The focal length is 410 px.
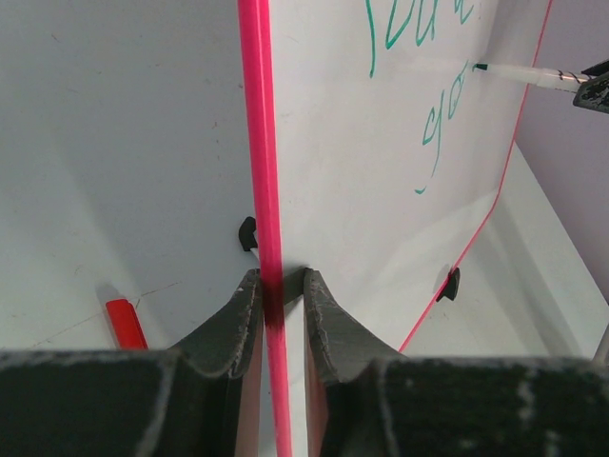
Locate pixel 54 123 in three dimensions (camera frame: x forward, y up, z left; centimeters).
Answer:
(24.8, 6.5, 15.5)

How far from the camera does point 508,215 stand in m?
0.60

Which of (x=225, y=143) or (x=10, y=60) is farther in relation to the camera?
(x=225, y=143)

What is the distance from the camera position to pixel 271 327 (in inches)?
5.60

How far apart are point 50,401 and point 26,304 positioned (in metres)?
0.21

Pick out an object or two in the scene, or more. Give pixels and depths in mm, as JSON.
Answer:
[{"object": "glossy white whiteboard", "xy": [361, 220], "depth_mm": 174}]

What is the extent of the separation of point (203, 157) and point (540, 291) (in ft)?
1.63

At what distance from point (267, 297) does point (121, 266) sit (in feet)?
0.47

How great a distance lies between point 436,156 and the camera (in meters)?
0.23

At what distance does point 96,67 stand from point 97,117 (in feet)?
0.14

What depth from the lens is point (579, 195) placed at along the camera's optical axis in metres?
0.74

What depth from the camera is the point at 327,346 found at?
8.0cm

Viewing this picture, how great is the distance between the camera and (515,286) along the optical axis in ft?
1.73

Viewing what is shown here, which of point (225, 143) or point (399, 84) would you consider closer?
point (399, 84)

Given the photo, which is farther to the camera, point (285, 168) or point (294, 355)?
point (294, 355)

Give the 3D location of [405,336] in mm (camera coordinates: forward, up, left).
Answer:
(319, -83, -78)

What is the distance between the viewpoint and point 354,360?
7.3 cm

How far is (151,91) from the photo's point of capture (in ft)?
0.99
